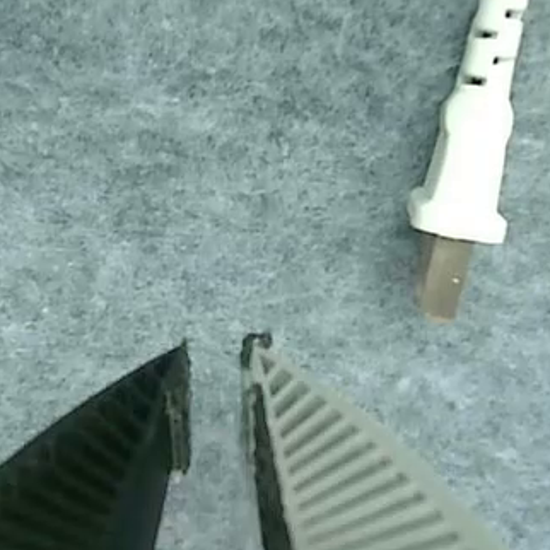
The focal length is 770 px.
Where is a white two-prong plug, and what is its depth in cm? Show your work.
Position in the image: (456, 202)
Edge pixels: (455, 240), (476, 15)
Size in the image = sqrt((476 - 455)^2 + (240 - 15)^2) = 226 px
Real size: about 3.6 cm
Depth = focal length * real size / size in the image = 770 * 3.6 / 226 = 12.3 cm
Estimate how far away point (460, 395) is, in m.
0.156
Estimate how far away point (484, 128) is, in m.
0.120
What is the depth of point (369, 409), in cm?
15.9
